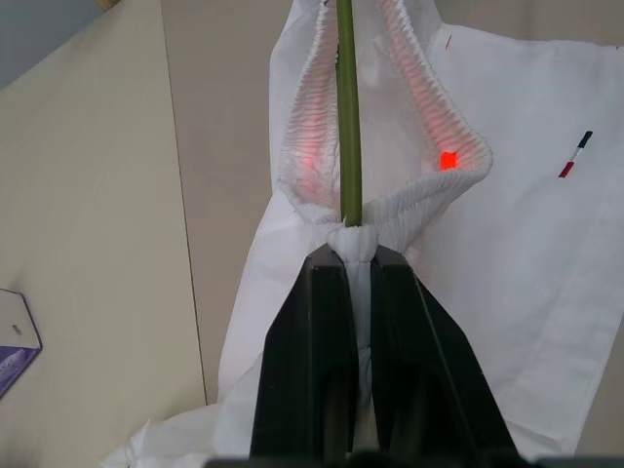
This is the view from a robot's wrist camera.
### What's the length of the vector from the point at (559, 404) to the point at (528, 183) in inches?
approx. 4.8 inches

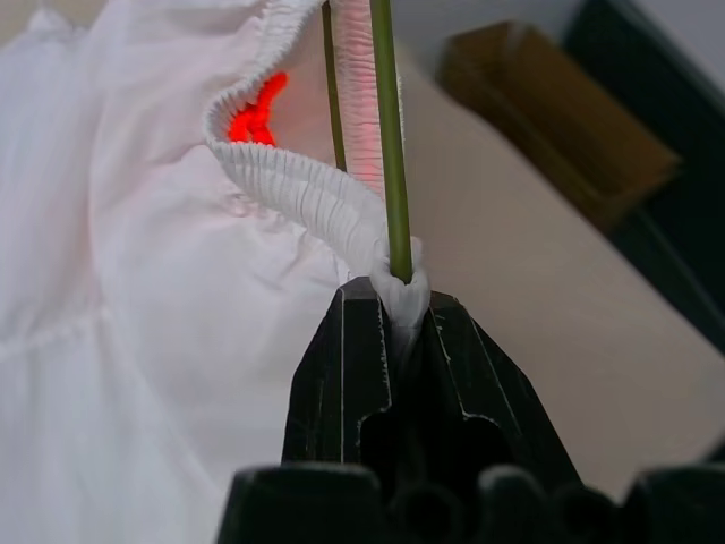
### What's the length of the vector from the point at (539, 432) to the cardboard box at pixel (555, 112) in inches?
approx. 38.8 inches

